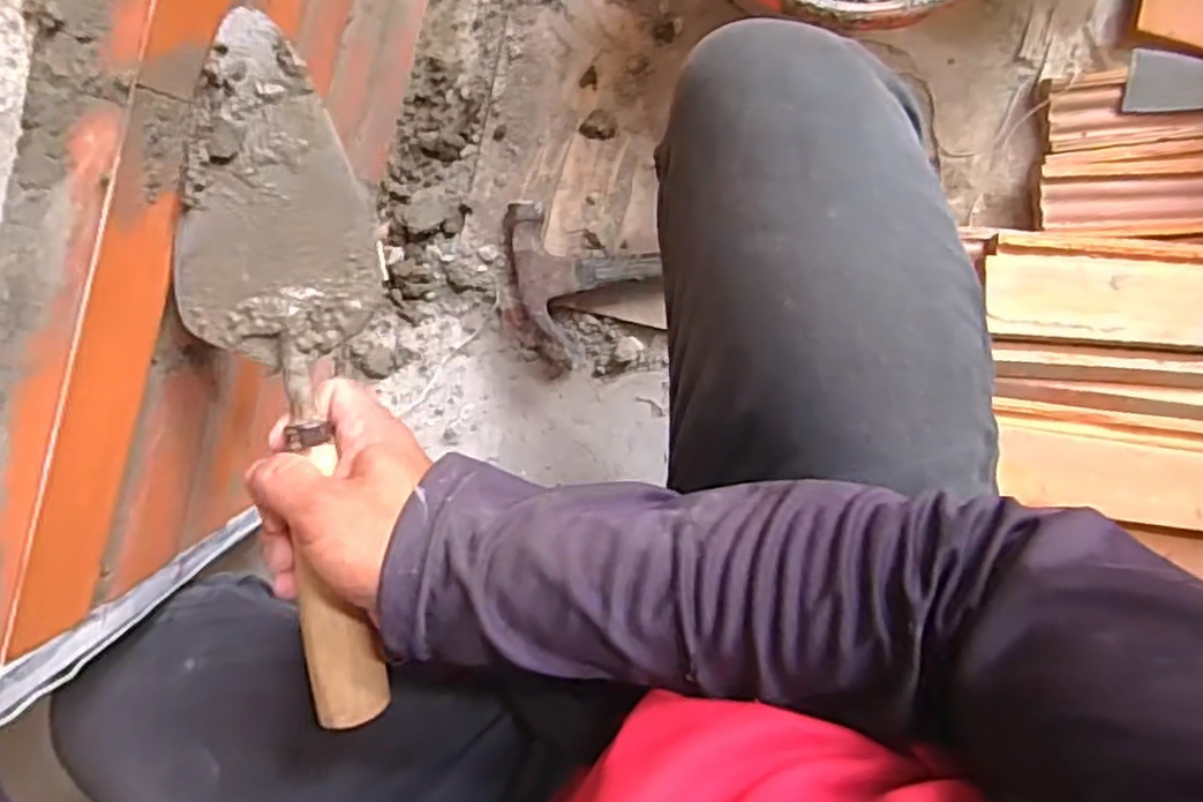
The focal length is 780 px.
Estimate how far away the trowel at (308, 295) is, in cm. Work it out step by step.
Opposite edges: (303, 63), (317, 722)
Physical size ~ 30.5 cm
Apparent size = sqrt((317 - 303)**2 + (722 - 63)**2) = 659 px
Depth = focal length * physical size / apparent size = 780 * 30.5 / 659 = 36.1 cm
